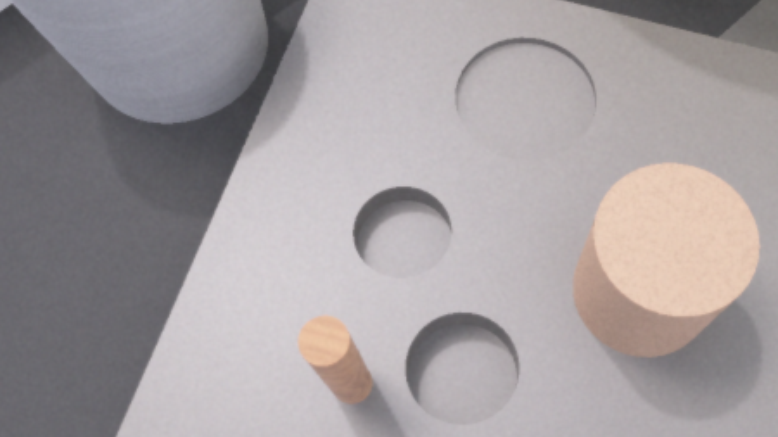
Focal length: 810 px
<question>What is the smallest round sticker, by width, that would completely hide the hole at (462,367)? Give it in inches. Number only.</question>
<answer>1.3</answer>
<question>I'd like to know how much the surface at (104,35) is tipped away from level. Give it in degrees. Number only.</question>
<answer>87</answer>
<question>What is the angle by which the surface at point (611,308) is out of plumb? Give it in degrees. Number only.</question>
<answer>0</answer>
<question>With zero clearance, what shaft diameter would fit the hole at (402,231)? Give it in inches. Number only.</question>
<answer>1.2</answer>
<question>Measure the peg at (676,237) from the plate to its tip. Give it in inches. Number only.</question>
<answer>1.7</answer>
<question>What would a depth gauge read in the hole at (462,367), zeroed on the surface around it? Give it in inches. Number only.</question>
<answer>0.5</answer>
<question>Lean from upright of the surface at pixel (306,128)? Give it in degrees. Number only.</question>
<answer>90</answer>
